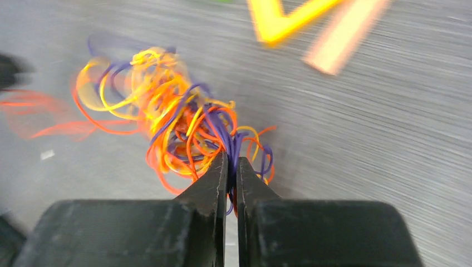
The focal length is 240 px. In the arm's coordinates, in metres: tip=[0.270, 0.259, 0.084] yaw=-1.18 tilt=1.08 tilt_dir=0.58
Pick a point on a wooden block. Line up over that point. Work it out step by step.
Wooden block: pixel (356, 16)
Going straight down, the gripper lands at: (261, 165)
Error right in the image ≈ 0.086 m
Error up in the image ≈ 0.118 m
Image right, in the arm's axes = (cos(yaw), sin(yaw)) = (cos(-1.18), sin(-1.18)) = (0.381, -0.925)
Image up, in the arm's axes = (-sin(yaw), cos(yaw)) = (0.925, 0.381)
Move = error right × image right + error up × image up = 0.086 × (0.381, -0.925) + 0.118 × (0.925, 0.381) = (0.142, -0.035) m
Target = tip + move = (0.270, 0.259) + (0.142, -0.035) = (0.412, 0.224) m
Length of the move = √(0.142² + (-0.035)²) = 0.146 m
Lined up already (within 0.02 m)? 0.146 ≥ 0.02, so no
